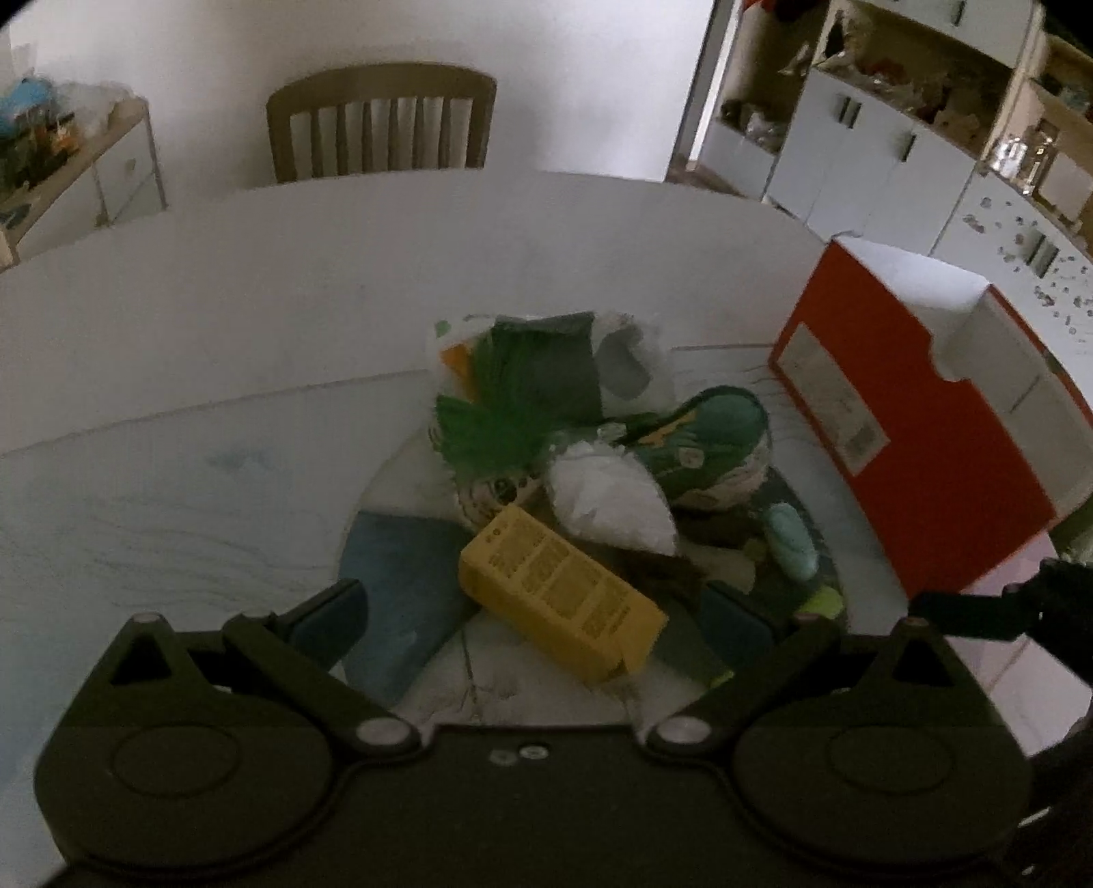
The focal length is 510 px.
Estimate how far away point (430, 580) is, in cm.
18.2
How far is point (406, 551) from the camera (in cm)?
18.7
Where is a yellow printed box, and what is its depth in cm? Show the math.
Location: (586, 618)
Endpoints: (474, 539), (645, 660)
Size in the image = √((645 - 474)² + (660 - 539)²) = 209 px
Actual size ≈ 6.9 cm
Depth = focal length × actual size / size in the image = 510 × 6.9 / 209 = 16.8 cm
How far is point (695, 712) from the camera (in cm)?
6.3
